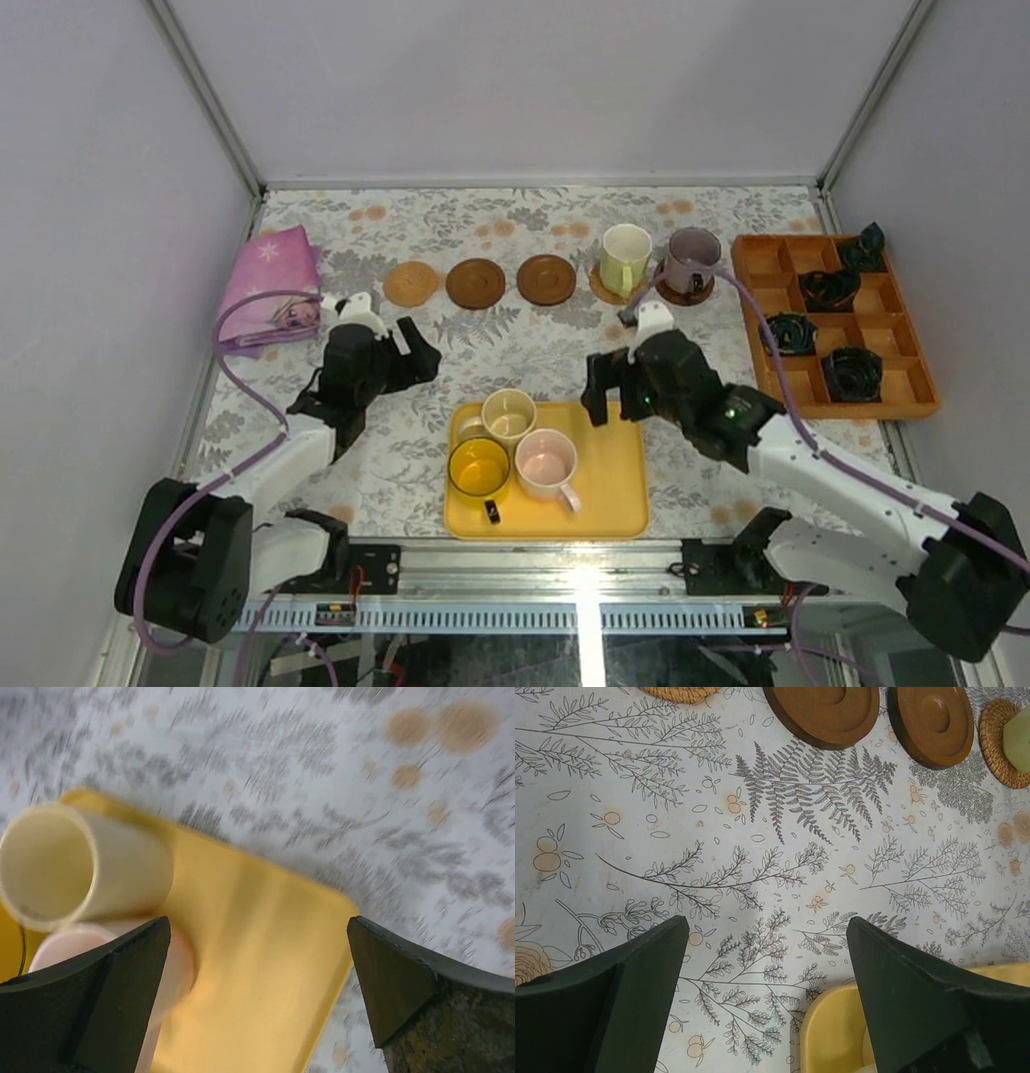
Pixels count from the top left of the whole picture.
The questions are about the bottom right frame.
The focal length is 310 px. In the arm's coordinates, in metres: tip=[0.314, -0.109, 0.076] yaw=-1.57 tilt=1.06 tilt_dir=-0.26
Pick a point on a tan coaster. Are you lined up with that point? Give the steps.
Tan coaster: pixel (994, 727)
Spot straight below the gripper: (725, 923)
Gap right in the image ≈ 0.305 m
Gap up in the image ≈ 0.222 m
Image right, in the arm's axes = (cos(yaw), sin(yaw)) = (cos(-1.57), sin(-1.57)) = (0.001, -1.000)
Image up, in the arm's axes = (-sin(yaw), cos(yaw)) = (1.000, 0.001)
Move = gap right × image right + gap up × image up = 0.305 × (0.001, -1.000) + 0.222 × (1.000, 0.001) = (0.222, -0.305) m
New position = tip + move = (0.314, -0.109) + (0.222, -0.305) = (0.536, -0.414) m
Length of the move = √(0.222² + (-0.305)²) = 0.377 m
Lined up (within 0.02 m)? 0.377 ≥ 0.02, so no
